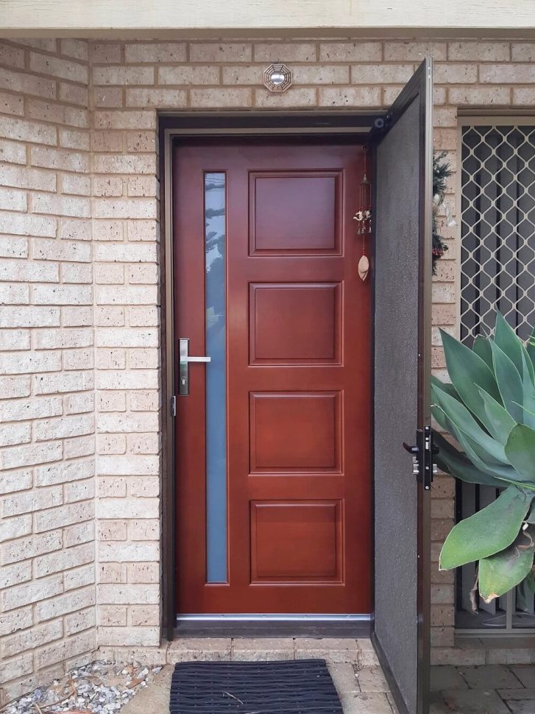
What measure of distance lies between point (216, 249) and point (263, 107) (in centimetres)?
63

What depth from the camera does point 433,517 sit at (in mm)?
2541

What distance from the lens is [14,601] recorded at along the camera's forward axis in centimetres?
231

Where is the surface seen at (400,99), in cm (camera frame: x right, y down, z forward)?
(47, -91, 210)

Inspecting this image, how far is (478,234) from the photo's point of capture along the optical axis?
2.63 m

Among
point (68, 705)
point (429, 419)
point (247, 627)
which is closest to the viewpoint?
point (429, 419)

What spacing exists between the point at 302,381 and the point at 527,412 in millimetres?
1035

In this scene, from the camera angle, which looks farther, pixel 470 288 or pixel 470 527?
pixel 470 288

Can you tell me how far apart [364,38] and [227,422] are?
174 centimetres

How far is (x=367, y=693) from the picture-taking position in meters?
2.35

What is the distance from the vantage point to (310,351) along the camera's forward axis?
8.86 ft

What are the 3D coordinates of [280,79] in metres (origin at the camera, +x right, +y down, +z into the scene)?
(0.05, -1.15, 2.48)

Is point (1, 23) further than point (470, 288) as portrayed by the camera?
No

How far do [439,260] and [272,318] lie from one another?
0.76 metres

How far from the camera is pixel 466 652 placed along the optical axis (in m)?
2.61

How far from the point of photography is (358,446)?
2706 mm

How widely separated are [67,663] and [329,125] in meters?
2.51

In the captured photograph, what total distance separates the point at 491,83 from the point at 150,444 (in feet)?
6.87

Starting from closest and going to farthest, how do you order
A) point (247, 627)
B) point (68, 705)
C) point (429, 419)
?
1. point (429, 419)
2. point (68, 705)
3. point (247, 627)

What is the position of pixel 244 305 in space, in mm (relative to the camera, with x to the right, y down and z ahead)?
(-103, -230, 2685)

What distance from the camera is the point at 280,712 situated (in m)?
2.21

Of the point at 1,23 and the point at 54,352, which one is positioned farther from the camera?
the point at 54,352

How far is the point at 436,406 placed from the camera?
2.10 m
